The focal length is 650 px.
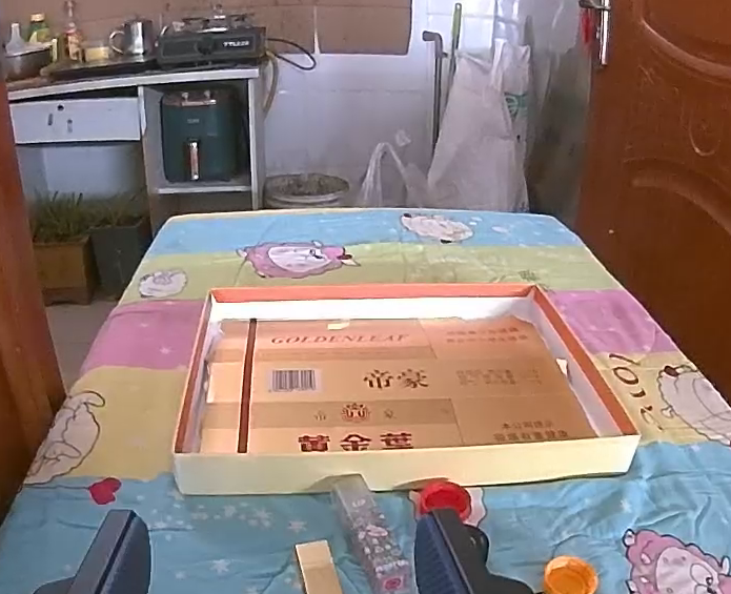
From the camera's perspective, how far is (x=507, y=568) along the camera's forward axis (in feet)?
1.086

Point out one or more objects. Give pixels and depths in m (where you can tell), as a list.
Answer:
- orange cap [570, 579]: 0.319 m
- clear tube [377, 534]
- shallow cardboard tray [402, 466]: 0.379 m
- gold box [325, 593]: 0.296 m
- pastel cartoon-sheep cloth [692, 579]: 0.320 m

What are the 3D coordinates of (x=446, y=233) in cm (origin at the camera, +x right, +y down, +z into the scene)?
(10.3, -8.0, 81.0)

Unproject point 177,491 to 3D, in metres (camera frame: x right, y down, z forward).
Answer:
(-0.115, 0.120, 0.374)

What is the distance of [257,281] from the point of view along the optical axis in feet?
2.166

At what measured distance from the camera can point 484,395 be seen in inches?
18.78

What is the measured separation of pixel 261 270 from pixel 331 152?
169.8cm

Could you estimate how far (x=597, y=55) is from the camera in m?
1.177

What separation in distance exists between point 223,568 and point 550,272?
0.513 meters

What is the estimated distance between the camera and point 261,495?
0.378 meters

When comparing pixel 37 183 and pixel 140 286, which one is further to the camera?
pixel 37 183

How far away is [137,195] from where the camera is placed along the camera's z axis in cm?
211.3

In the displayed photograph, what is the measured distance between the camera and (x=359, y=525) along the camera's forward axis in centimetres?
34.0

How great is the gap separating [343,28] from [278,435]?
2.048m

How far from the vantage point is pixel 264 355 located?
513 millimetres

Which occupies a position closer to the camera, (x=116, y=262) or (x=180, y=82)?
(x=180, y=82)

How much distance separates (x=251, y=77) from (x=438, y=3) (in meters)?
0.849

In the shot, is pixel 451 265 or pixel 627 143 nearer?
pixel 451 265
